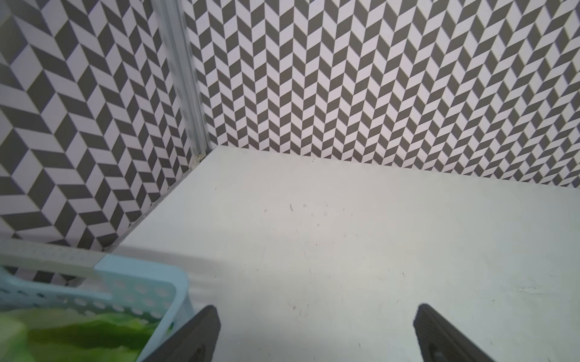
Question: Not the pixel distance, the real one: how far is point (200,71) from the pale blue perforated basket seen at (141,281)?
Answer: About 41cm

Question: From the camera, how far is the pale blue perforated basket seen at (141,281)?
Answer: About 14cm

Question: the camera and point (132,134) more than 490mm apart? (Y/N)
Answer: N

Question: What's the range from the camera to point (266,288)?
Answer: About 23cm

